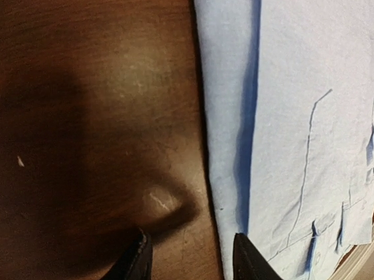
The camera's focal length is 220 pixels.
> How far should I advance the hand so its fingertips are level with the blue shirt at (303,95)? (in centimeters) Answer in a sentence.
Projected onto the approach axis, the distance from the fingertips to the blue shirt at (303,95) comes to 5.0 cm.
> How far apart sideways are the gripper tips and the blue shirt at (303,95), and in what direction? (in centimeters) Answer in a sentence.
Laterally, the blue shirt at (303,95) lies away from the gripper tips by 6.3 cm right.
